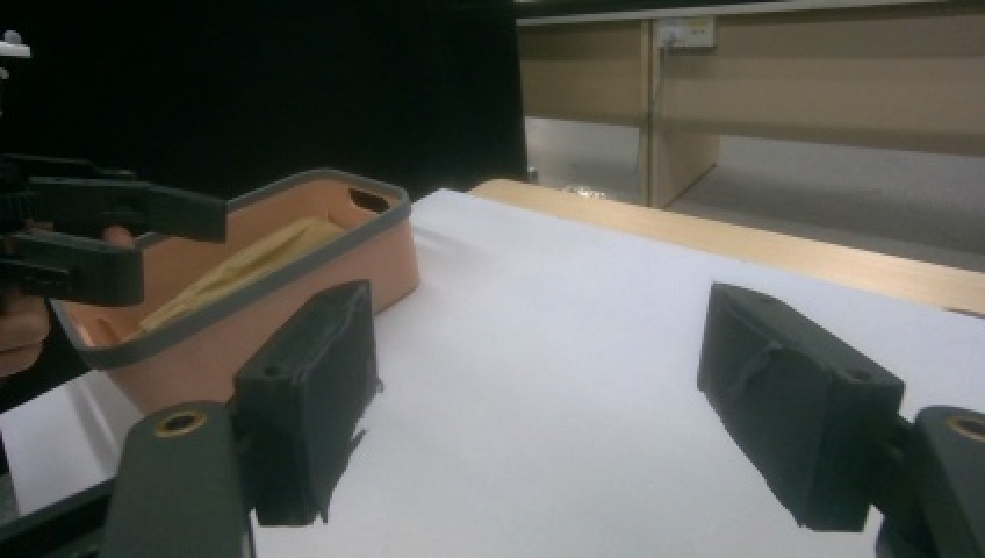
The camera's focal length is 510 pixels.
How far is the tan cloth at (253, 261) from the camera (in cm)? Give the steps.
Actual span: about 19.8 cm
Edge pixels: (142, 321), (328, 222)
Span in the image = sqrt((328 - 142)^2 + (321 - 222)^2) = 211 px
Depth = focal length * actual span / span in the image = 510 * 19.8 / 211 = 47.9 cm
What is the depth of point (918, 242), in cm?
155.9
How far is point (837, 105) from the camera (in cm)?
140.4
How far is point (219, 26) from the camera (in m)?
0.95
